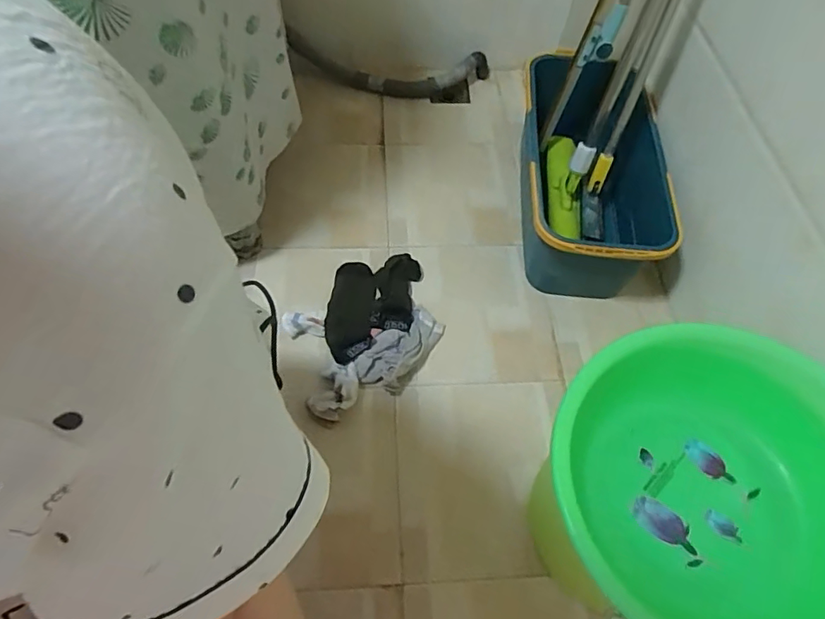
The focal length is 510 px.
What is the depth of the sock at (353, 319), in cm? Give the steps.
Edges: (356, 262), (344, 365)
Physical size ≈ 18.9 cm
Size in pixels = √((356 - 344)² + (365 - 262)²) = 104 px
Distance = focal length × physical size / size in pixels = 510 × 18.9 / 104 = 92.7 cm
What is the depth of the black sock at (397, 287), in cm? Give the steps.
Edges: (401, 254), (396, 329)
Physical size ≈ 14.0 cm
Size in pixels = √((401 - 396)² + (329 - 254)²) = 75 px
Distance = focal length × physical size / size in pixels = 510 × 14.0 / 75 = 95.2 cm
